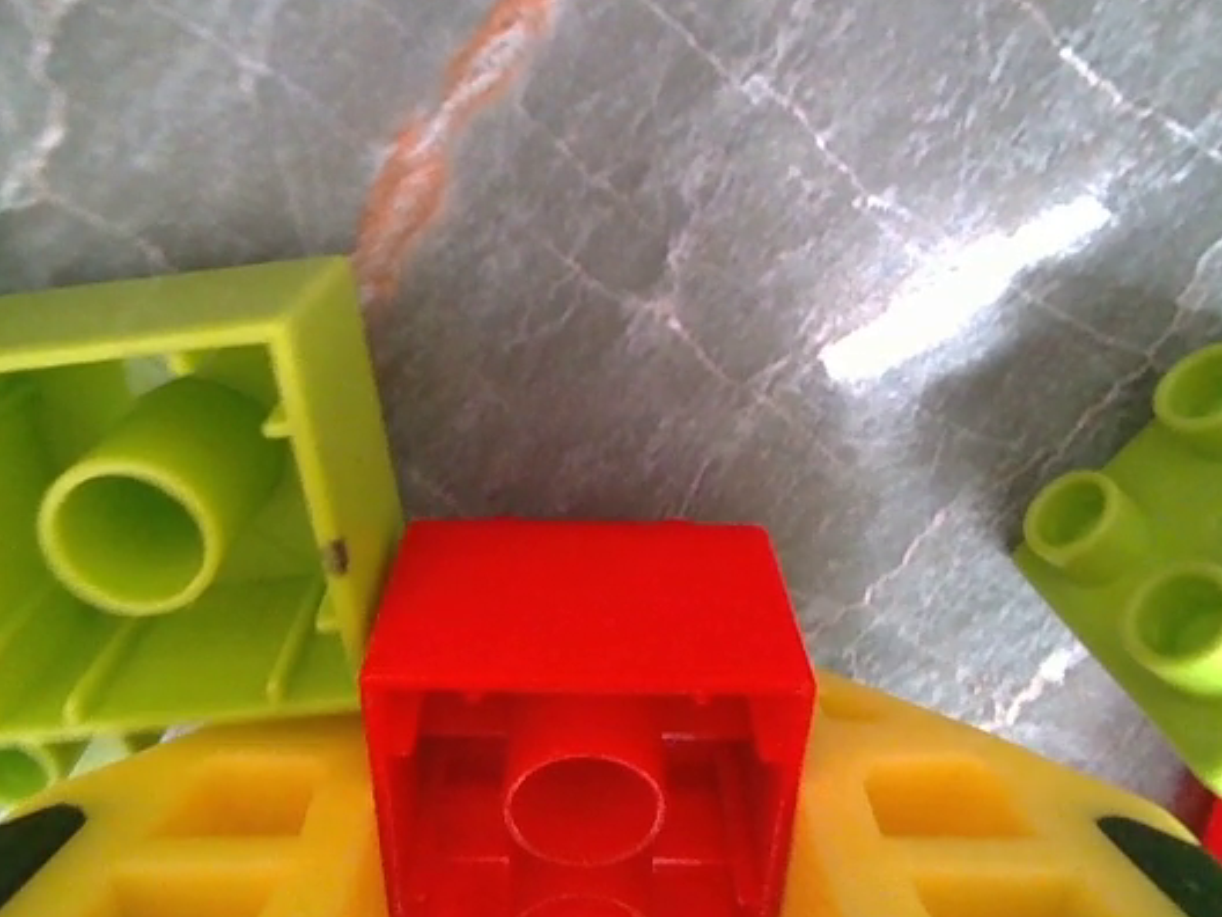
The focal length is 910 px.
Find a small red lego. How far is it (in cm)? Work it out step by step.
Pixel: (591, 691)
Endpoints: (366, 724), (808, 724)
Size in pixels = 808 - 366 = 442 px
Real size ≈ 3.2 cm
Depth = focal length × real size / size in pixels = 910 × 3.2 / 442 = 6.6 cm
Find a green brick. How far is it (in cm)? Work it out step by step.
Pixel: (102, 575)
Endpoints: (100, 285), (151, 727)
Size in pixels = √((151 - 100)² + (727 - 285)²) = 445 px
Real size ≈ 3.6 cm
Depth = focal length × real size / size in pixels = 910 × 3.6 / 445 = 7.4 cm
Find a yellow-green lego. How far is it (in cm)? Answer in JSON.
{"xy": [1176, 556], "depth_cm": 7.5}
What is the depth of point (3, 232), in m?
0.079
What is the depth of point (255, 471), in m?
0.075
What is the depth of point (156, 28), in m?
0.074
